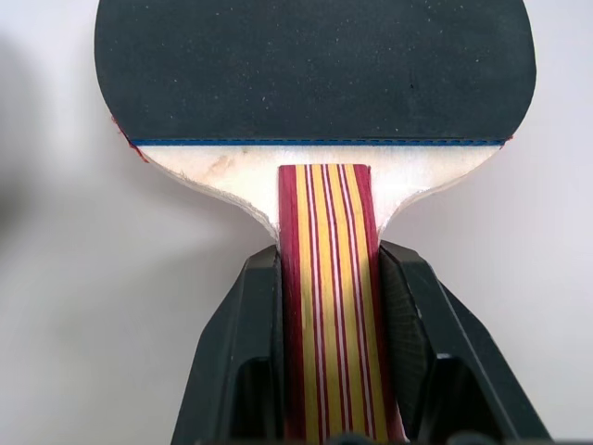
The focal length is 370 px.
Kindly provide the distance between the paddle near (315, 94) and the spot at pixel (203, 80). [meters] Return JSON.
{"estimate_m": 0.032}
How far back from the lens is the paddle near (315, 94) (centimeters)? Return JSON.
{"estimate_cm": 10.4}
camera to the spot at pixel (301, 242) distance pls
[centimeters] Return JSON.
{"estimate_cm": 8.6}
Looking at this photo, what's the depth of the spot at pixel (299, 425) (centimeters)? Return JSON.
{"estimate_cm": 7.1}
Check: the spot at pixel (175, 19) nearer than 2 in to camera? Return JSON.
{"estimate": false}
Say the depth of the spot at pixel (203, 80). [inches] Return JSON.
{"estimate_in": 4.0}
